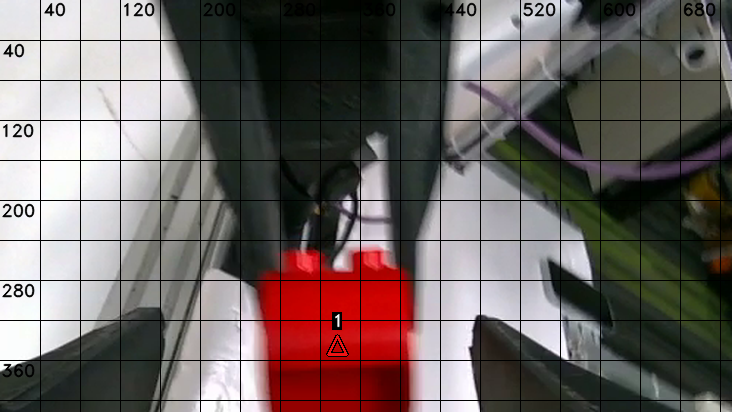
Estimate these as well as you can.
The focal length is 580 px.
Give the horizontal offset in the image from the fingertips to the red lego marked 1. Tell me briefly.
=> 0.6 cm to the right.
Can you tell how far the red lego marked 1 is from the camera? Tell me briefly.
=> 12.1 cm.
